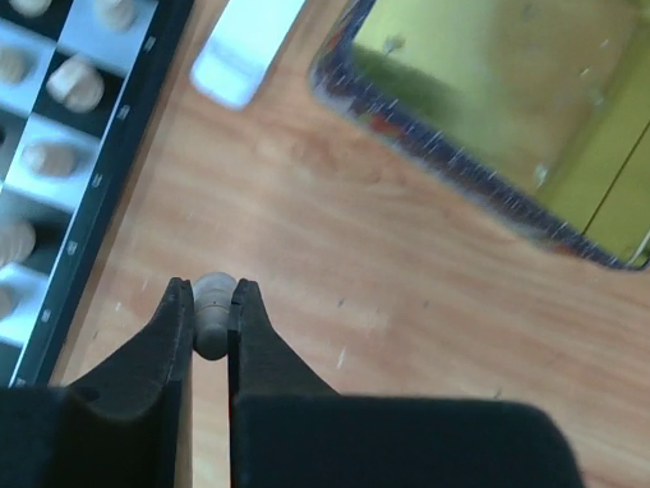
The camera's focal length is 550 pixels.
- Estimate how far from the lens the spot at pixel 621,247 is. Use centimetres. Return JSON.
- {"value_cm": 27.6}
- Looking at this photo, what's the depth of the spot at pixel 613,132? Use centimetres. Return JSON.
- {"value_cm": 30.9}
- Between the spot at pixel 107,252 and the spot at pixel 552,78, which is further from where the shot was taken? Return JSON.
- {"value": "spot at pixel 552,78"}
